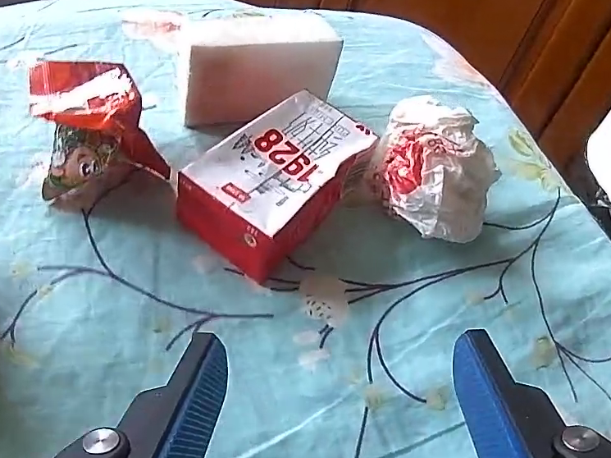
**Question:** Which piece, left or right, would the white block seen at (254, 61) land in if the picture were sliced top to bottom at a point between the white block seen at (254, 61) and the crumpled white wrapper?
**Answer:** Left.

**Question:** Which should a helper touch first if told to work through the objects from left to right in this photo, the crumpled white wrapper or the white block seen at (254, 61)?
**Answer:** The white block.

